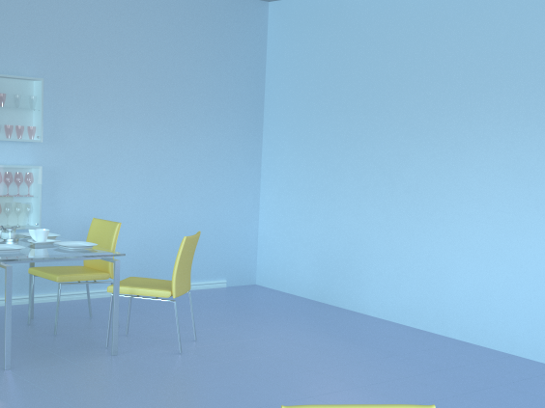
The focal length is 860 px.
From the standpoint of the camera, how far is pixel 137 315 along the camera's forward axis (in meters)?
6.12

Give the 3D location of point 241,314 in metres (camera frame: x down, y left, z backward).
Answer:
(0.82, 0.23, -6.31)

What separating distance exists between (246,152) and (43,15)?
2088mm

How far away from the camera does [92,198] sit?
6.66 meters

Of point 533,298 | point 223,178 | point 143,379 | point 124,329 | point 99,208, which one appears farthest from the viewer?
point 223,178

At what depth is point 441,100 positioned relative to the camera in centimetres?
591

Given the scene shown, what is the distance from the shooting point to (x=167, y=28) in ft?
22.8

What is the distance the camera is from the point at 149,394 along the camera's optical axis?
423cm

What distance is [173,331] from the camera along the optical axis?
5.67 meters

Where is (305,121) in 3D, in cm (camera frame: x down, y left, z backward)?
(-69, -28, -714)

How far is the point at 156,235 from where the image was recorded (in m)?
7.04

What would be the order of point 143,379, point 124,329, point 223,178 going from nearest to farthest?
point 143,379 → point 124,329 → point 223,178

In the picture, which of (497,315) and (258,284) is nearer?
(497,315)

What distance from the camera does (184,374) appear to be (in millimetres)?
4612

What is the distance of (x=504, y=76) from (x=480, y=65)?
23 cm

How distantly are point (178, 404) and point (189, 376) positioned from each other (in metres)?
0.50

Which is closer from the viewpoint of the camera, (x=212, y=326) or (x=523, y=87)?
(x=523, y=87)

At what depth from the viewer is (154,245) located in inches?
277

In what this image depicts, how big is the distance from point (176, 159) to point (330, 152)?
1.28 meters

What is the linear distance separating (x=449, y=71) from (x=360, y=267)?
166 cm

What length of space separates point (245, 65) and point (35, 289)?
2.61 m

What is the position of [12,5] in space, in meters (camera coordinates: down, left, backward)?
(-1.39, 1.82, -6.16)

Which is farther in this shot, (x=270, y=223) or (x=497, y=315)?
(x=270, y=223)
